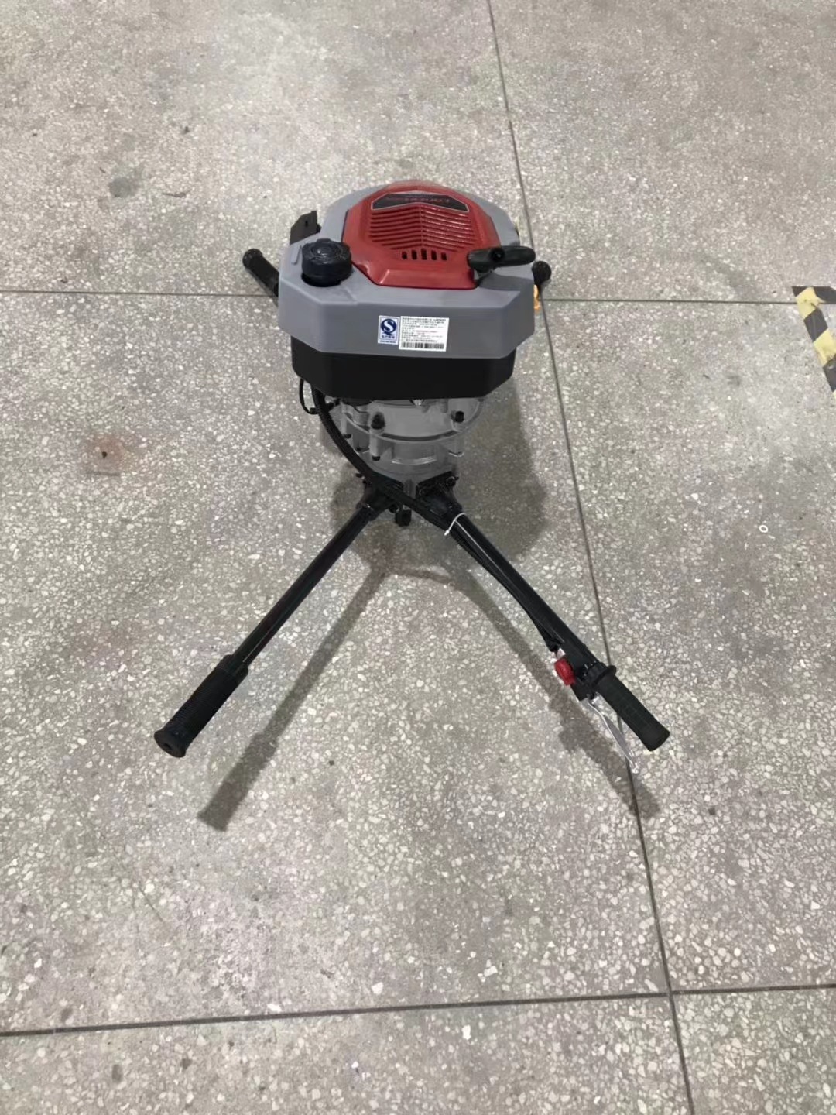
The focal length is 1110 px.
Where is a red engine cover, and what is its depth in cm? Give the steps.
Location: (417, 235)
Edges: (342, 233), (498, 240)
Apparent size = sqrt((498 - 342)^2 + (240 - 233)^2) = 156 px
Real size: about 16.5 cm
Depth = focal length * real size / apparent size = 1110 * 16.5 / 156 = 117.4 cm
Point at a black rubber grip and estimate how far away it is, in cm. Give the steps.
Location: (200, 708)
Edges: (164, 750), (240, 666)
Apparent size = sqrt((240 - 164)^2 + (750 - 666)^2) = 113 px
Real size: about 12.2 cm
Depth = focal length * real size / apparent size = 1110 * 12.2 / 113 = 119.8 cm
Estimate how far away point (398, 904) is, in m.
1.245
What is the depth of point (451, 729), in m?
1.349
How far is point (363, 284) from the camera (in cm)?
113.0
